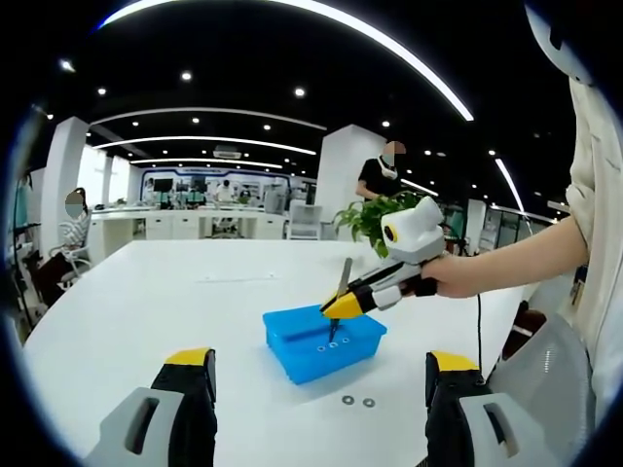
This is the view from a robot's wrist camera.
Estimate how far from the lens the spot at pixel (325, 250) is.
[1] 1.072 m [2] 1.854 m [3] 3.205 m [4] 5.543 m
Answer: 1
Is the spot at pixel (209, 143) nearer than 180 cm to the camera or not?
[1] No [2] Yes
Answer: 1
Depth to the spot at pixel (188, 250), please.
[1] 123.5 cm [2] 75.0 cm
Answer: 2
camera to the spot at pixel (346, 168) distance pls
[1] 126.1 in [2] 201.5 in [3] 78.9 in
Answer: 1
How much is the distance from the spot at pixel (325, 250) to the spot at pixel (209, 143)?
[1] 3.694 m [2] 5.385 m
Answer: 2
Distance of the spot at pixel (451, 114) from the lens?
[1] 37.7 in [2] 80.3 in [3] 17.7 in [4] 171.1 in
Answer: 2
